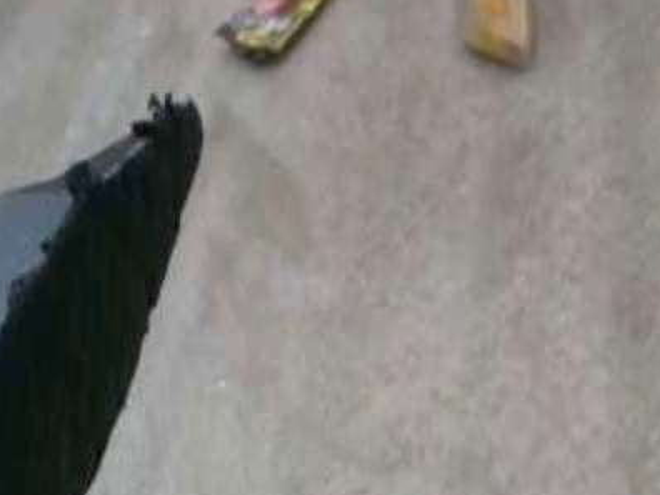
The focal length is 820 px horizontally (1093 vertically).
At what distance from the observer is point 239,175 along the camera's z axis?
0.68 metres

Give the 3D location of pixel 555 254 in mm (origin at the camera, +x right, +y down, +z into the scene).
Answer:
(149, 4, 522)

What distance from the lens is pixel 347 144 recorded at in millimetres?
654

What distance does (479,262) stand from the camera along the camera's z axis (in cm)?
54.1

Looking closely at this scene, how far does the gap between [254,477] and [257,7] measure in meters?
0.40

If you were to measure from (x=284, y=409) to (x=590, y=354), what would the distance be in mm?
192

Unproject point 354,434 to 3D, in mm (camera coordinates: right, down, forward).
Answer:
(17, 83, 503)

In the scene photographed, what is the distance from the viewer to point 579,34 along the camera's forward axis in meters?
0.64

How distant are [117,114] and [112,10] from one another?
0.15 meters

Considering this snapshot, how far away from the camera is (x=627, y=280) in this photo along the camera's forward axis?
0.49 metres

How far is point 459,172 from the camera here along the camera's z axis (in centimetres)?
59.2

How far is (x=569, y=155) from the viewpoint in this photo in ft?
1.86

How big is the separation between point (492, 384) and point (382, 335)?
0.269 ft

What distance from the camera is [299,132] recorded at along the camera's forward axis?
682mm

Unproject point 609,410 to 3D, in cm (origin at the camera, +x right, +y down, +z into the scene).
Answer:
(15.9, 7.0, 45.0)

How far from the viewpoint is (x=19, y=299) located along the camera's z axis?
0.263 ft

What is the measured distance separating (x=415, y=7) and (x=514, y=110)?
159mm
